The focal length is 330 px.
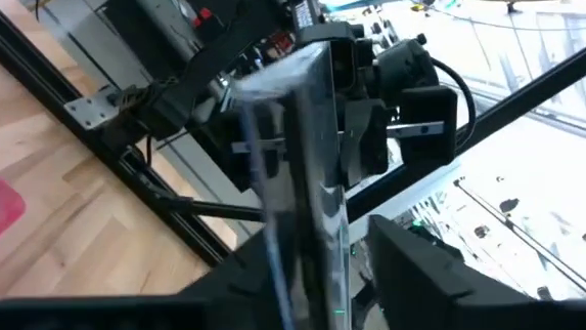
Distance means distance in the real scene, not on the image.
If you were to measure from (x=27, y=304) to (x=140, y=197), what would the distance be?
64.1cm

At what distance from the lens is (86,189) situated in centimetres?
53.2

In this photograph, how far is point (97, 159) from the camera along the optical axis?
0.607 metres

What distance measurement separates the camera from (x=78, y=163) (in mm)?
556

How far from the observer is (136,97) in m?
0.544

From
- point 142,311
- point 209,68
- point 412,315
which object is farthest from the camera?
point 209,68

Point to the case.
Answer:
(300, 159)

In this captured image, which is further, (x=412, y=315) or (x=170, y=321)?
(x=412, y=315)

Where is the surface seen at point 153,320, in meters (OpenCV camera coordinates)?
(-0.015, 0.016, 0.035)

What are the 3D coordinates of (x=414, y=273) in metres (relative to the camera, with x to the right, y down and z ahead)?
(0.026, 0.023, 0.070)

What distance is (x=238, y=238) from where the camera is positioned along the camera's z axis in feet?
2.475

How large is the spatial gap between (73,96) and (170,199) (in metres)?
0.250

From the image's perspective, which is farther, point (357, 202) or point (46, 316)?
point (357, 202)

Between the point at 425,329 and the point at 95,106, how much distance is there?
0.632 meters

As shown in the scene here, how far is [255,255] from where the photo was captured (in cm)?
7.5

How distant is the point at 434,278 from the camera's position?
0.063m

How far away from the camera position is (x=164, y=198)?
0.632 m

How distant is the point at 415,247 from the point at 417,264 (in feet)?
0.034
